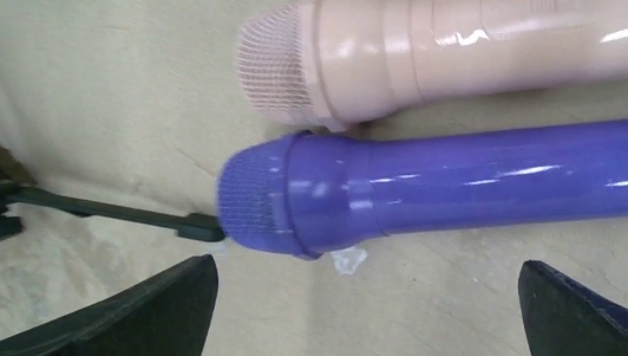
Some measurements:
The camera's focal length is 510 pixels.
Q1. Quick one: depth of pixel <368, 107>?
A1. 17.0 cm

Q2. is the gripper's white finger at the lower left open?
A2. That finger is black, not white.

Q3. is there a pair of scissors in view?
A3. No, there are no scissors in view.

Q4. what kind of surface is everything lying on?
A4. A stained beige surface

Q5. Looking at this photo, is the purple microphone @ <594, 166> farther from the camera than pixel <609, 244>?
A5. no

